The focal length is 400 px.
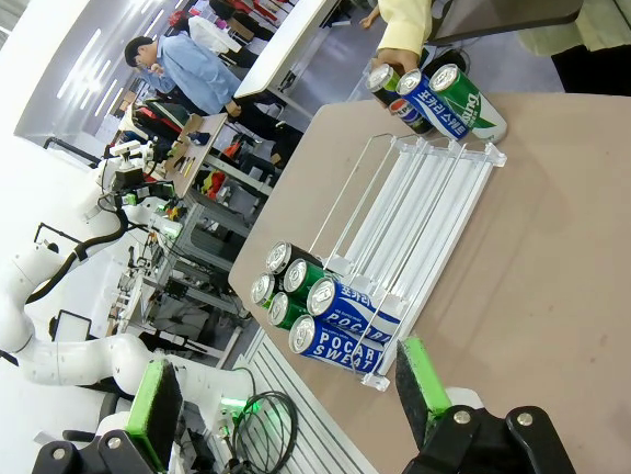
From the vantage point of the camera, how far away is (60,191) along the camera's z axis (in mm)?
3521

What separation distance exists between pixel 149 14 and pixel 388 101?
17.763ft

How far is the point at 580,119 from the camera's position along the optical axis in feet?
1.450

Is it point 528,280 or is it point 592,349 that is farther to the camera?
point 528,280

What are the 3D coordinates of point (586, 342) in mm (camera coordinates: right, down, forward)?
(284, 108, 337)

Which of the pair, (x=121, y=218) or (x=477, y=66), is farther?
(x=477, y=66)

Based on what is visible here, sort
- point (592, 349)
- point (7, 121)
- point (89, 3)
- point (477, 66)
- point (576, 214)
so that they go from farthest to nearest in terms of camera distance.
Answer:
point (89, 3)
point (7, 121)
point (477, 66)
point (576, 214)
point (592, 349)

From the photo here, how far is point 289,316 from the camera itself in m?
0.549

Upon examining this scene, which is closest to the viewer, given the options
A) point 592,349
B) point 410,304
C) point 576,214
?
point 592,349

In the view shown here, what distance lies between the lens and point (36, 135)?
3.860 metres

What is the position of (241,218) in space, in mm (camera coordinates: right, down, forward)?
(-576, -142, 3061)

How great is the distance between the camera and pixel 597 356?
1.053ft

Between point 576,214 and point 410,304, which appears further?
point 410,304

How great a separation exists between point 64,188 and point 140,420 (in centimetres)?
434.7

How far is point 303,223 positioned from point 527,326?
600 mm

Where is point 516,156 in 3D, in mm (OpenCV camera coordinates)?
(289, -117, 515)

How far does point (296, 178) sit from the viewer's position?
106.0cm

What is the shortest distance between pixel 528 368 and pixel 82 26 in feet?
16.896

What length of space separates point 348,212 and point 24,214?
12.573 ft

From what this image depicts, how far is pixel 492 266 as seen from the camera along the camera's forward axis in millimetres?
477

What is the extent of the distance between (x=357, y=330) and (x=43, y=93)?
15.628ft

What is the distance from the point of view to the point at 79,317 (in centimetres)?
120.3

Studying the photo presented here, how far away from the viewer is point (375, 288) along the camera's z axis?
61.8cm
